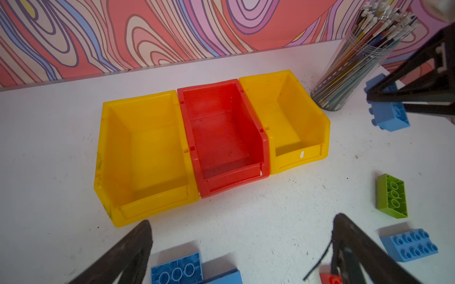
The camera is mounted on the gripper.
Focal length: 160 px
Between the red container near (228,142) and the green brick near (391,193), the one closer to the gripper's fingertips is the red container.
from the camera's view, the blue brick near (410,246) is, relative to the red container near (228,142), on the right.
If the robot picked up the yellow container near (296,123), it would carry it to the green brick near (391,193) by moving it to the right in the frame.
For the yellow container near (296,123) versus the blue brick near (410,246) in the camera frame, the vertical direction is up.
